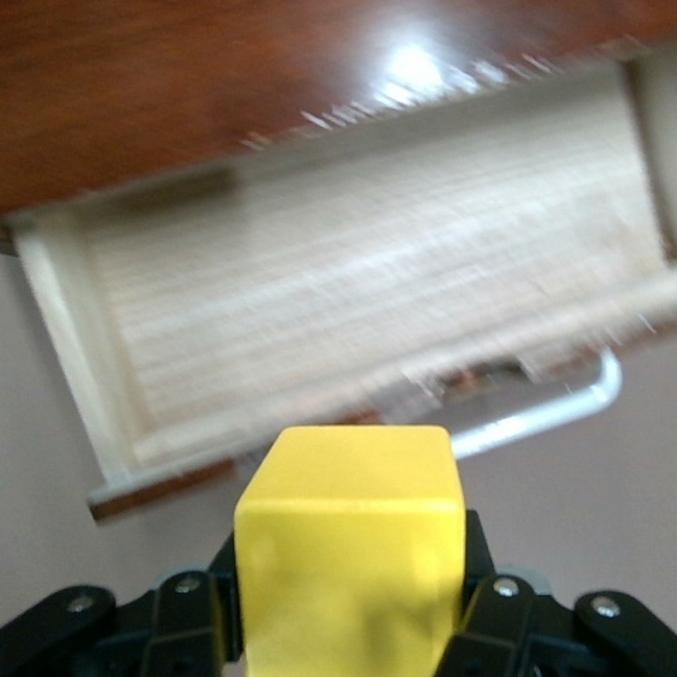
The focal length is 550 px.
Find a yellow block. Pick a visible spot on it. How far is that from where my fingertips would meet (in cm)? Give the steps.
Where the fingertips would meet: at (365, 539), depth: about 16.4 cm
Yellow block: at (349, 515), depth: about 11.6 cm
Ahead = object depth - fingertip depth = 11.6 - 16.4 = -4.8 cm
Right of the fingertips: about 0.0 cm
Down from the fingertips: about -2.3 cm
Distance = sqrt(ahead^2 + right^2 + down^2) = sqrt((-4.8)^2 + 0.0^2 + (-2.3)^2) = 5.3 cm
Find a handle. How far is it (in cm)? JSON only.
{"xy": [587, 401], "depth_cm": 27.9}
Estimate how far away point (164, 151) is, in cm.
18.5
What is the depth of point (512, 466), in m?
0.435
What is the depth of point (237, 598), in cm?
13.1
